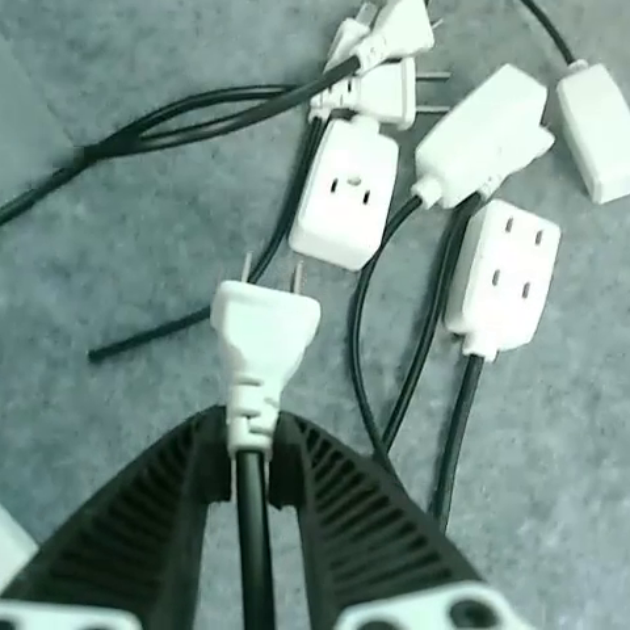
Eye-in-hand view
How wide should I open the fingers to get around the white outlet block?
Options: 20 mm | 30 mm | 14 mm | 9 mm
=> 30 mm
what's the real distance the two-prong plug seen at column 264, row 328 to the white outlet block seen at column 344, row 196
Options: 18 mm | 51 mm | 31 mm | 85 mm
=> 85 mm
